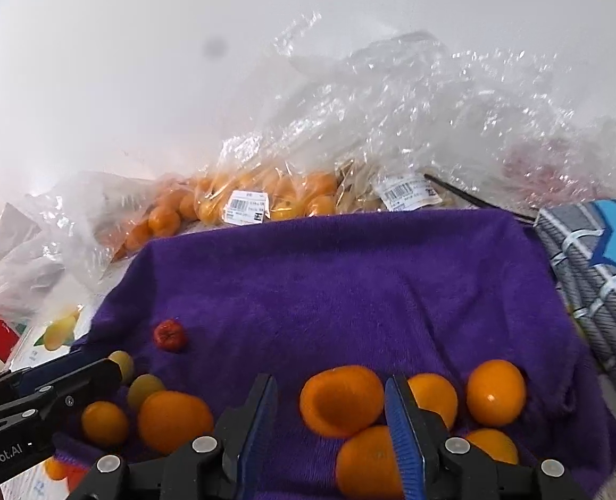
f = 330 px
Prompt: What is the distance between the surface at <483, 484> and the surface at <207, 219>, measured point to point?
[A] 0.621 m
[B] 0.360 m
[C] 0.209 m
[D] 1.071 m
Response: [B] 0.360 m

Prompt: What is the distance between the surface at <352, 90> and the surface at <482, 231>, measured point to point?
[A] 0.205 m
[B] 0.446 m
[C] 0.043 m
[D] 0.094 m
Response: [A] 0.205 m

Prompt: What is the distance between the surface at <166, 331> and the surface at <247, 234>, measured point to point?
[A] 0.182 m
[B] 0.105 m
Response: [B] 0.105 m

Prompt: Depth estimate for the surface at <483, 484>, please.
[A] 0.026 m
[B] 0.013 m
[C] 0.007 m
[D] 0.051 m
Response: [D] 0.051 m

